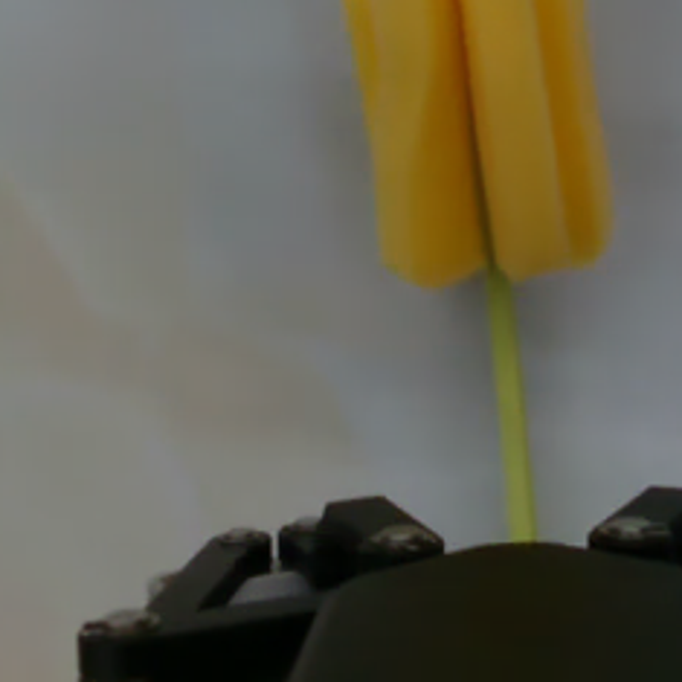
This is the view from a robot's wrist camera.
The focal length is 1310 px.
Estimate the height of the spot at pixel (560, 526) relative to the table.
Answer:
0.0 cm
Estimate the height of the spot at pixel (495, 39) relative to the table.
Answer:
4.7 cm
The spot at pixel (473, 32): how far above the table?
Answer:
4.5 cm
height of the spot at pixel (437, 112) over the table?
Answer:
3.9 cm
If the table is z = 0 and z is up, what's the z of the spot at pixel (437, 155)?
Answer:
3.7 cm
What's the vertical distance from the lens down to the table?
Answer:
30.0 cm
